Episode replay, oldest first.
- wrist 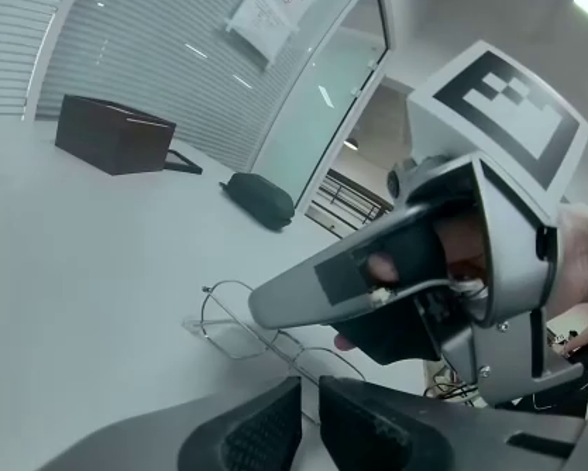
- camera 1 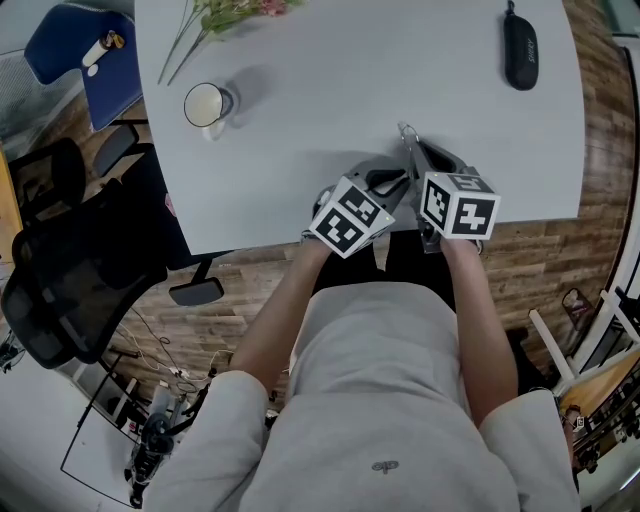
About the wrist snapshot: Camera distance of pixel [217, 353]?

Roughly 125 mm.

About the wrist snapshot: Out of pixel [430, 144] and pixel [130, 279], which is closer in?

Pixel [430, 144].

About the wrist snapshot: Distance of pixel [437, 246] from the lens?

Roughly 94 mm.

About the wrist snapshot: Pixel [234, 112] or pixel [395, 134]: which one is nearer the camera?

Pixel [234, 112].

